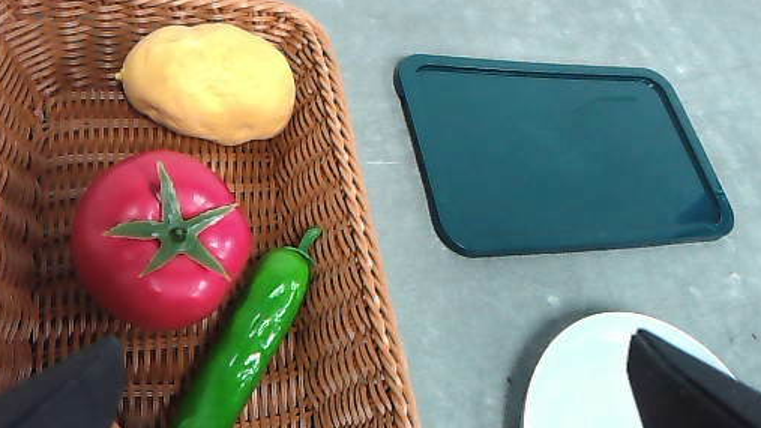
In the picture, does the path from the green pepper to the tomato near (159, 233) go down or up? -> up
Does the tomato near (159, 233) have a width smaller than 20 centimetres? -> yes
